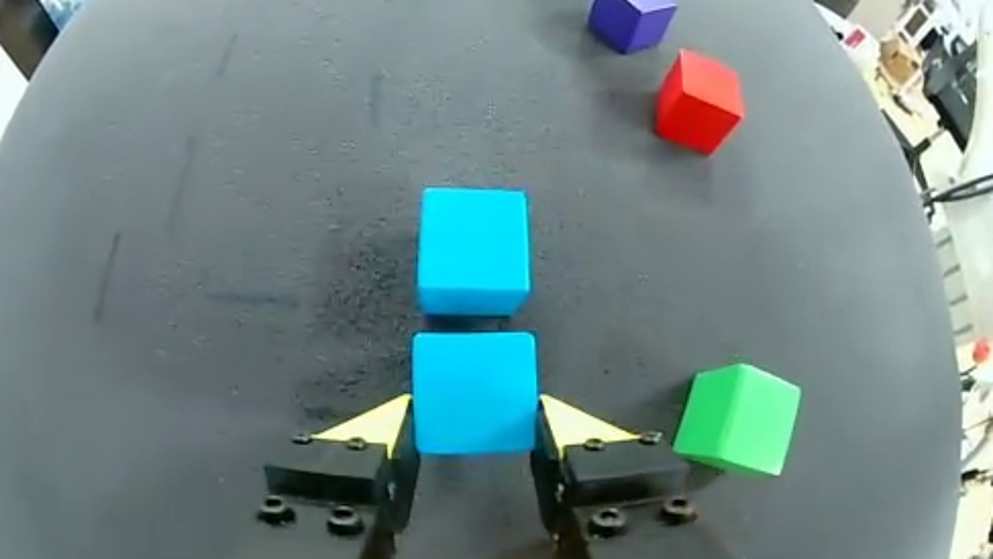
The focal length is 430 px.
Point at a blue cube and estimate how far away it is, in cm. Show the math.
Pixel: (476, 378)
Edges: (412, 393), (537, 393)
Span in the image = 537 - 412 = 125 px
True span ≈ 3.0 cm
Depth = focal length · true span / span in the image = 430 · 3.0 / 125 = 10.3 cm
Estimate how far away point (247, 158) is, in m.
0.159
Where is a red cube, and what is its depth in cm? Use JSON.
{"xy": [702, 107], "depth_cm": 15.5}
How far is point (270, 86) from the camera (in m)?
0.175
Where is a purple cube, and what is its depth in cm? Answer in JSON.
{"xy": [633, 11], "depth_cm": 17.6}
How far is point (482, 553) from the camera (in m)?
0.109
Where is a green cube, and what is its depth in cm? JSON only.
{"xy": [737, 423], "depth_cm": 10.2}
